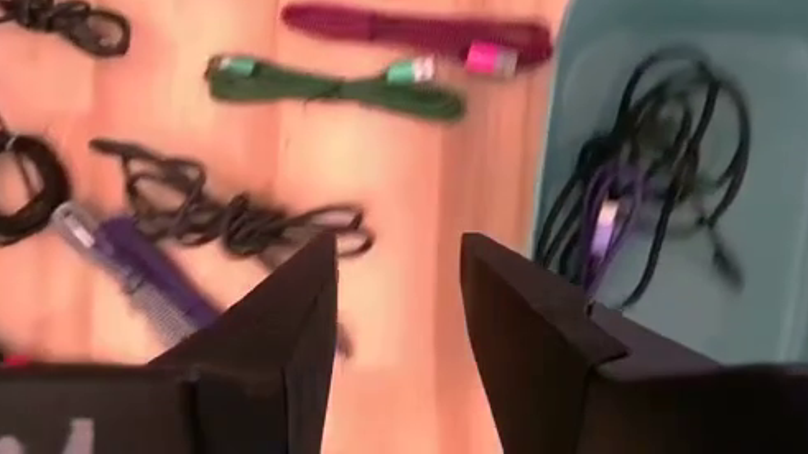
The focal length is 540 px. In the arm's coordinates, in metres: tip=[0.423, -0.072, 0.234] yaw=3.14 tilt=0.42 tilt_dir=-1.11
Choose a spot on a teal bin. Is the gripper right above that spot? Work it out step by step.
Teal bin: at (784, 27)
Spot straight below the gripper: (445, 194)
Offset right in the picture ≈ 0.189 m
Offset up in the picture ≈ 0.095 m
Picture right, in the arm's axes = (cos(yaw), sin(yaw)) = (cos(3.14), sin(3.14)) = (-1.000, 0.002)
Picture up, in the arm's axes = (-sin(yaw), cos(yaw)) = (-0.002, -1.000)
Move = offset right × picture right + offset up × picture up = 0.189 × (-1.000, 0.002) + 0.095 × (-0.002, -1.000) = (-0.189, -0.095) m
Goal = tip + move = (0.423, -0.072) + (-0.189, -0.095) = (0.234, -0.167) m
Distance to move = √((-0.189)² + (-0.095)²) = 0.212 m
Lined up (within 0.02 m)? 0.212 ≥ 0.02, so no
